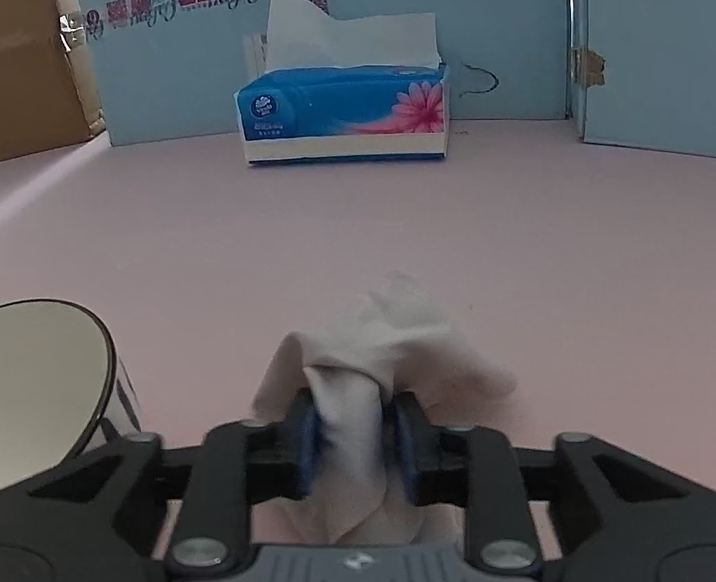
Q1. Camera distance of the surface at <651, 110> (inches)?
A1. 13.4 inches or so.

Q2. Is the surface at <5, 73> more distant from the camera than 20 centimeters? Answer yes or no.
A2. yes

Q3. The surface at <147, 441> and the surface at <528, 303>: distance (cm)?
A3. Best guess: 18.0 centimeters.

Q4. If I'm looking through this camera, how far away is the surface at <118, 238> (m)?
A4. Somewhere near 0.323 meters.

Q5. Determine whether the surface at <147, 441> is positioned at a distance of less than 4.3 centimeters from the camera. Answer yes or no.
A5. no

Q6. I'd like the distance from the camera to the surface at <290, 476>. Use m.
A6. Around 0.087 meters.

